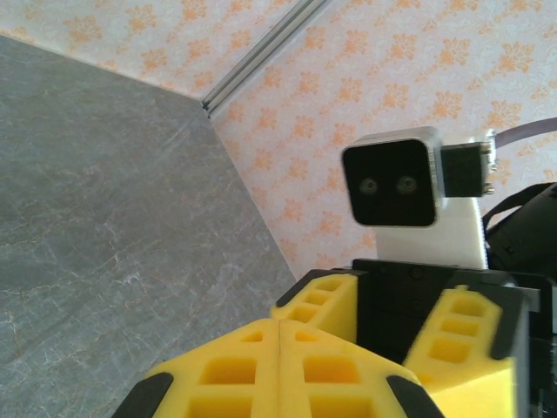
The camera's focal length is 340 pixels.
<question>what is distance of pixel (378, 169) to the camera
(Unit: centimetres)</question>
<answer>Roughly 15.7 cm from the viewpoint.</answer>
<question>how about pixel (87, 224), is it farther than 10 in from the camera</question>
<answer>Yes</answer>
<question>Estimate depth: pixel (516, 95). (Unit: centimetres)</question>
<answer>57.4 cm from the camera.</answer>
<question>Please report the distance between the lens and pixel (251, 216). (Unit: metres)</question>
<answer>The depth is 0.695 m.</answer>
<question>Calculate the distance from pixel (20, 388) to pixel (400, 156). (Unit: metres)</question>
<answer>Looks like 0.333 m.</answer>
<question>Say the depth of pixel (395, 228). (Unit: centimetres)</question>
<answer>Roughly 17.1 cm from the viewpoint.</answer>
